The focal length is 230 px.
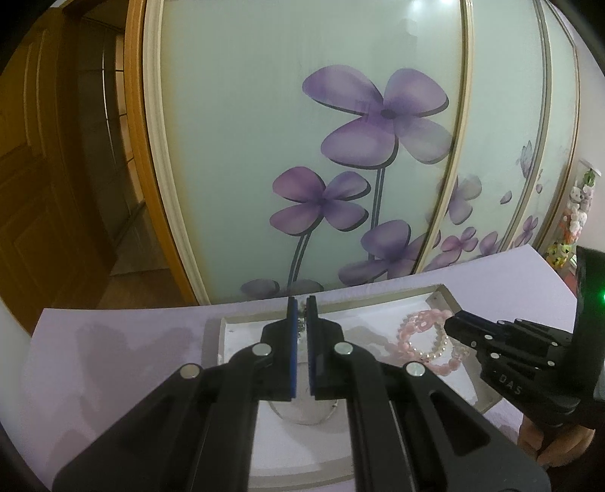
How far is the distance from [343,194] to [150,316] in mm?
519

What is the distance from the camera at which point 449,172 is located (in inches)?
23.86

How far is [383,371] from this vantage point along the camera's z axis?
67 millimetres

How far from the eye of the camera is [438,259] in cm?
93.9

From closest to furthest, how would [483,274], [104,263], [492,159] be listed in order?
[483,274]
[492,159]
[104,263]

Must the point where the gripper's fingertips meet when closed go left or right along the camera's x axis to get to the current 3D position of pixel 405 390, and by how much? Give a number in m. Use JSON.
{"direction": "right", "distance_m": 0.033}

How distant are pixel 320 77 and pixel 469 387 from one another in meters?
0.59

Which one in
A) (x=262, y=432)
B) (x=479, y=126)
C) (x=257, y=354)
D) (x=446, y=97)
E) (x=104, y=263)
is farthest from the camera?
(x=104, y=263)

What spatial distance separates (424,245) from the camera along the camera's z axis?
2.602ft

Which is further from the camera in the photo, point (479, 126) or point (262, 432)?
point (479, 126)

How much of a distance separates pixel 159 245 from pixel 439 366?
1.96 metres

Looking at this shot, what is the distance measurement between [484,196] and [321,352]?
107.7cm

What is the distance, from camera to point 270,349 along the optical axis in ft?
0.26

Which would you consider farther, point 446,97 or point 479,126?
point 479,126

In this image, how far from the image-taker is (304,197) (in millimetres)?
582

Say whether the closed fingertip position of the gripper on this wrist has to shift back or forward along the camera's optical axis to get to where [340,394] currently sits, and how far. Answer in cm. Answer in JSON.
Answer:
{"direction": "back", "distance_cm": 6.5}

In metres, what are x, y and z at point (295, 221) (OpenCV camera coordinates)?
(-0.018, -0.068, 0.621)

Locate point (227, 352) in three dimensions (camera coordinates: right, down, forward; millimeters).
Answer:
(-80, 114, 223)

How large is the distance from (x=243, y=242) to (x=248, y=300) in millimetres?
244

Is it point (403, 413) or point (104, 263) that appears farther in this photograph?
point (104, 263)

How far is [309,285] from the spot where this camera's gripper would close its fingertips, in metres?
0.66

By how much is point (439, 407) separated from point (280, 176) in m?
0.54

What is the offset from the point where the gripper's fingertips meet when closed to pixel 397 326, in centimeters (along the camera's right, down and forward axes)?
(11.7, 6.3, 12.6)

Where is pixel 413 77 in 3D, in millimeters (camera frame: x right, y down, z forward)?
(283, -427, 419)

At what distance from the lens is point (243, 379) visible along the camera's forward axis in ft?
0.20

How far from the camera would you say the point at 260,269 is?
2.288 ft

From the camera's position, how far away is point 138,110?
0.33 metres
